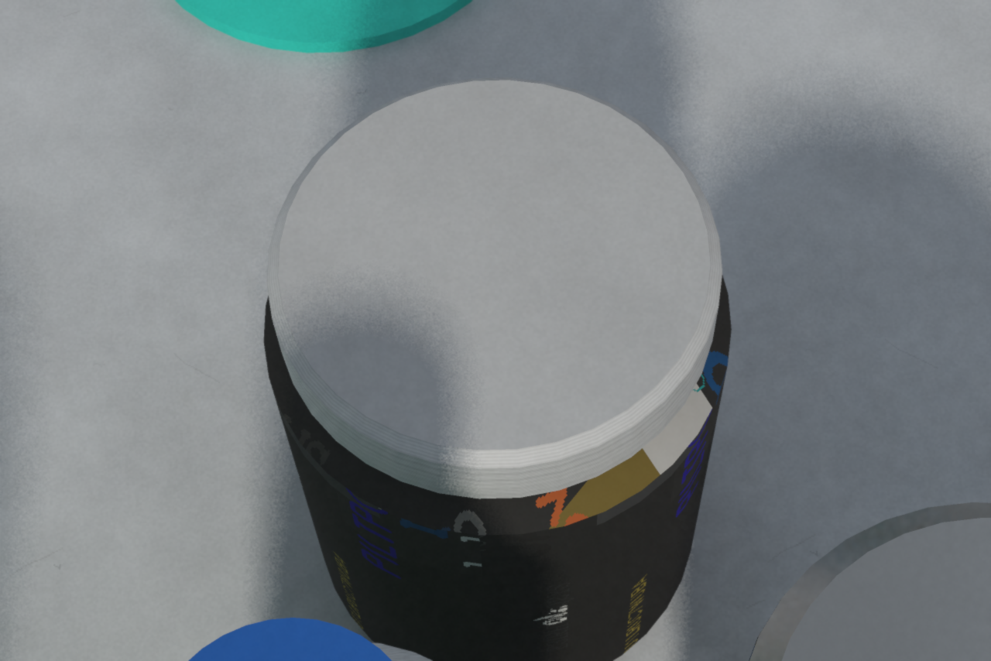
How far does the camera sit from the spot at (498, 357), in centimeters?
25.8 cm
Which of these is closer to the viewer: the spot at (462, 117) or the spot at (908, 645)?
The spot at (908, 645)
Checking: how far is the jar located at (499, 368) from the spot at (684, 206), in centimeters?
4.0 cm
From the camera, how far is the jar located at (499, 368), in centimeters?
25.8 cm
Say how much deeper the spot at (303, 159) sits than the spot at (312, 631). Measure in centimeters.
21.7 cm
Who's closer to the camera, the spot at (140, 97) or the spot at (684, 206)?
The spot at (684, 206)
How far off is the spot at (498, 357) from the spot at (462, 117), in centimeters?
4.4 cm
